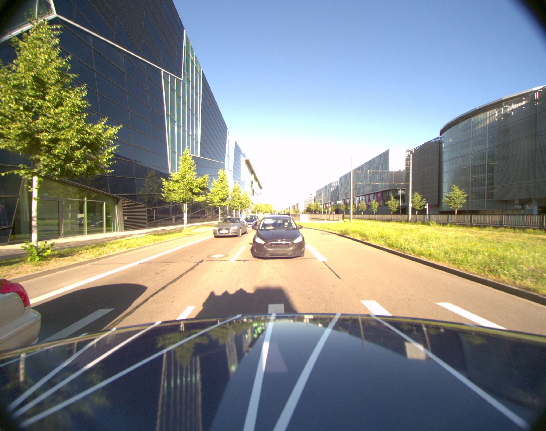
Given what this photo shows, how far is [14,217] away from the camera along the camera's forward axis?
343 inches

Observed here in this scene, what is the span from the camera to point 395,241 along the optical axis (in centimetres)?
995

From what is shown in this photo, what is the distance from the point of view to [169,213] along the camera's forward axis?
21404mm

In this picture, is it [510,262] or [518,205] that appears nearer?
[510,262]

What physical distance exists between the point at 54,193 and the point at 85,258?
43.3ft

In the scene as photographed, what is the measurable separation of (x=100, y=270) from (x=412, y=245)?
37.9 ft

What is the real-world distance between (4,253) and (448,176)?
71168 mm

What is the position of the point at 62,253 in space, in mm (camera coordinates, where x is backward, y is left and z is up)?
(-7835, 8653, -1444)

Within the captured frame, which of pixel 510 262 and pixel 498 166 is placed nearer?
pixel 510 262

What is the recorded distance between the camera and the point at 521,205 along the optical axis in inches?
1478

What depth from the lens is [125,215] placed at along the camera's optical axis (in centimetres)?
1531

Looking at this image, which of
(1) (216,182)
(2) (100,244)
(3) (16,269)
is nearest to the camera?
(3) (16,269)

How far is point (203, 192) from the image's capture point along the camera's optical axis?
16.6 meters

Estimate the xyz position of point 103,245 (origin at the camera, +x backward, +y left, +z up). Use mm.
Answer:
(-9717, 8641, -1415)

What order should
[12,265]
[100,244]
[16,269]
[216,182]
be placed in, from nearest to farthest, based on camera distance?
[16,269] → [12,265] → [100,244] → [216,182]

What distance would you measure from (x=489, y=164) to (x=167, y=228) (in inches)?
2441

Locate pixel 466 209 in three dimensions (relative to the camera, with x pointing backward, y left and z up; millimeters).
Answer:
(-44830, -45048, 1871)

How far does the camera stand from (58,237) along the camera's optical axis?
12.3m

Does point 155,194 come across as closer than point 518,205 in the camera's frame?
Yes

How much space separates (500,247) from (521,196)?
48.3 m

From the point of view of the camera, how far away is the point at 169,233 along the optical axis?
15.4 m

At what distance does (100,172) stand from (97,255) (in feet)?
10.8

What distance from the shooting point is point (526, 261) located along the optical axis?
5.86m
